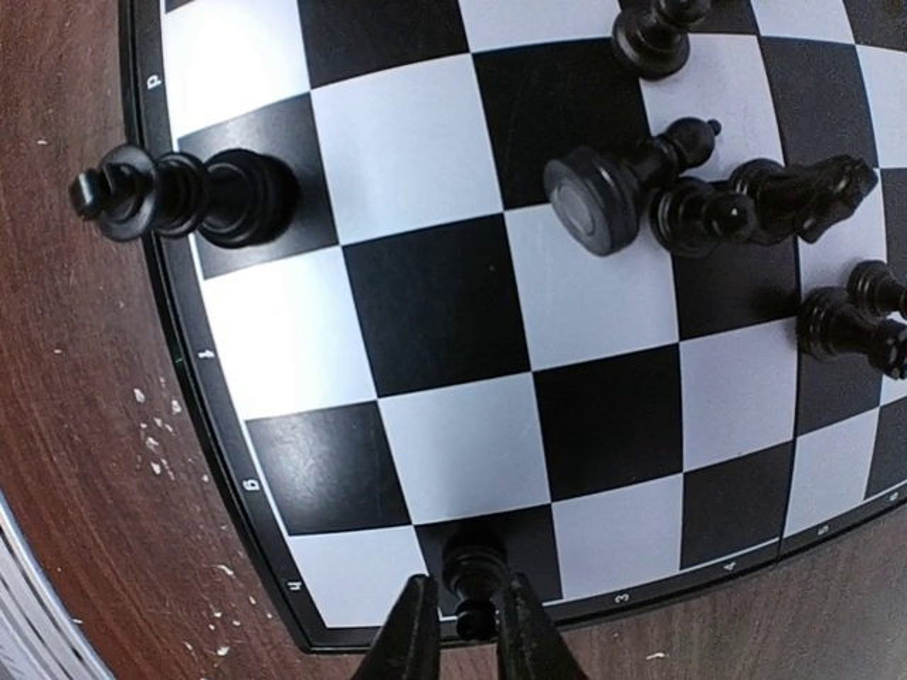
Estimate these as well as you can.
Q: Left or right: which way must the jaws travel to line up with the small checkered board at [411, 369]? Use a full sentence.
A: Relative to the gripper, the small checkered board at [411, 369] is on the left.
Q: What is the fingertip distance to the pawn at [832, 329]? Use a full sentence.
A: The straight-line distance between the gripper tips and the pawn at [832, 329] is 3.8 in.
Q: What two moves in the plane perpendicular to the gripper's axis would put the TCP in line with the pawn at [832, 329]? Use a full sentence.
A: Aligning the claw with the pawn at [832, 329] in the end effector's frame takes 3.1 in right and 2.2 in up.
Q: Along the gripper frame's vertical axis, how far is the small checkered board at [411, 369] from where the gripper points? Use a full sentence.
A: For the arm to point straight at the small checkered board at [411, 369], its up/down shift in the gripper's own frame is 1.7 in up.
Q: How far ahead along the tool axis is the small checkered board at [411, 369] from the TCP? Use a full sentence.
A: The approach-axis offset between the TCP and the small checkered board at [411, 369] is 0.8 in.
